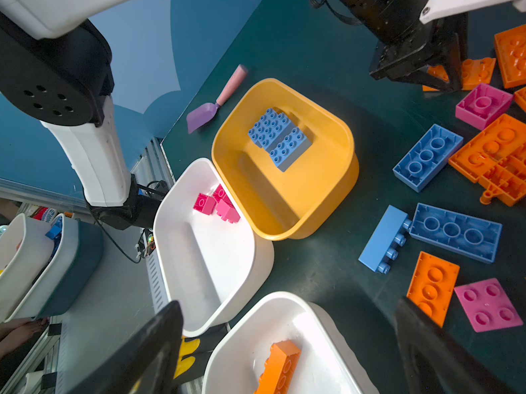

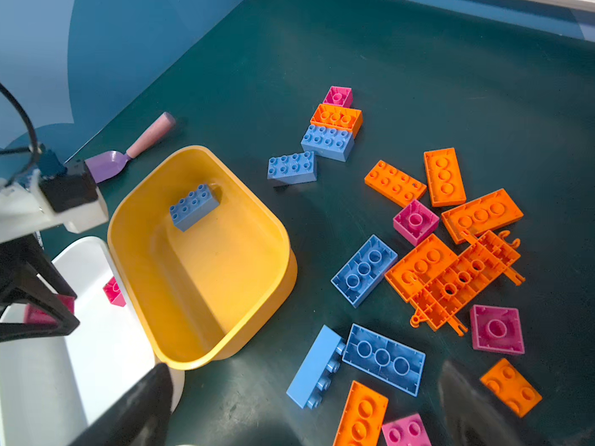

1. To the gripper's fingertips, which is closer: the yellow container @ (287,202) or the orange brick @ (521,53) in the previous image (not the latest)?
yellow container
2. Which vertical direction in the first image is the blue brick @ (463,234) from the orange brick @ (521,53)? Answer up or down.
down
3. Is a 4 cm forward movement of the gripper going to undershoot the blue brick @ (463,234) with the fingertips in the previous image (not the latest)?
Yes.
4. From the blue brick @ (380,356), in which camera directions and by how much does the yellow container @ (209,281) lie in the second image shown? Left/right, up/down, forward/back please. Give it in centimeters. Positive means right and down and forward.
(-18.4, -4.1, 10.2)
